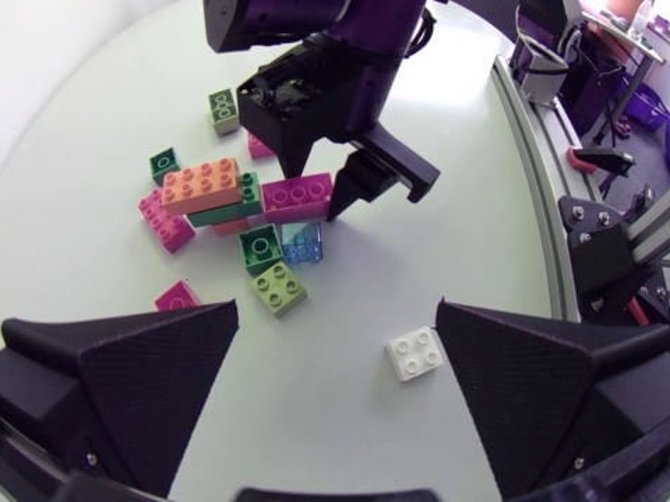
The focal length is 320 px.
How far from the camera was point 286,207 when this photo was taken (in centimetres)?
26.0

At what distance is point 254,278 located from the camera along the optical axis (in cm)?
25.8

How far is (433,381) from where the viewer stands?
22.1cm

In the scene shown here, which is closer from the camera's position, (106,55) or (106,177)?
(106,177)

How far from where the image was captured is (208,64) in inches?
15.94

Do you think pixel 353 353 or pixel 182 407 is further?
pixel 353 353

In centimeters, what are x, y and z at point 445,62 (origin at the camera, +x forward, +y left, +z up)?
(40.7, -17.4, 29.0)

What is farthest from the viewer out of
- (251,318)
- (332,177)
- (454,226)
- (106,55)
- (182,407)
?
(106,55)

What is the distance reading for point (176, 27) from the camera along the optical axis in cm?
49.5

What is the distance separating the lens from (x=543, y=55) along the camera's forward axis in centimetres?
27.5

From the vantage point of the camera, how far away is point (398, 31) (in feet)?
0.45

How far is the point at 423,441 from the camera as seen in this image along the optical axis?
0.20 meters

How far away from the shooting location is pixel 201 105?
1.176 feet

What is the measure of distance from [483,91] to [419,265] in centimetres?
30.0

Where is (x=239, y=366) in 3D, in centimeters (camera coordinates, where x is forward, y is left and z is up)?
(22.6, 7.3, -9.0)

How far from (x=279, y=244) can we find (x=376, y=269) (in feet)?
0.27

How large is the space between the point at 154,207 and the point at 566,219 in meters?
0.38

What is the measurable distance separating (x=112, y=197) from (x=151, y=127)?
11.3 cm

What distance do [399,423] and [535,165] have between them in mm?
297

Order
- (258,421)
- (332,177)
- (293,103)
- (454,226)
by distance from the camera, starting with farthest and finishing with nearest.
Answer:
(332,177), (454,226), (258,421), (293,103)

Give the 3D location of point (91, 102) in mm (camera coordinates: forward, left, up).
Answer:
(387, 429, 250)

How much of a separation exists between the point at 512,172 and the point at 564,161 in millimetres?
65

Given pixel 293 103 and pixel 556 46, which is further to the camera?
pixel 556 46
